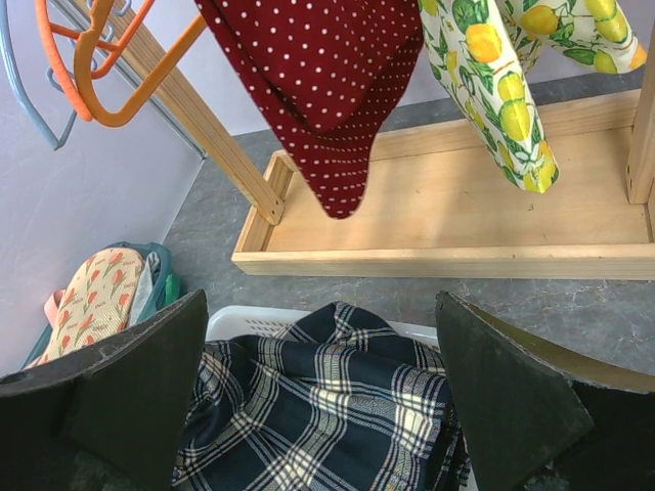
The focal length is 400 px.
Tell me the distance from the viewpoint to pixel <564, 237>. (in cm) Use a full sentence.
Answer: The range from the camera to pixel <564, 237> is 47.8 centimetres.
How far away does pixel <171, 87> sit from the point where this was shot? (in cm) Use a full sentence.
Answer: Along the camera's viewing axis, pixel <171, 87> is 50.7 centimetres out.
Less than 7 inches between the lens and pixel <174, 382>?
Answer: Yes.
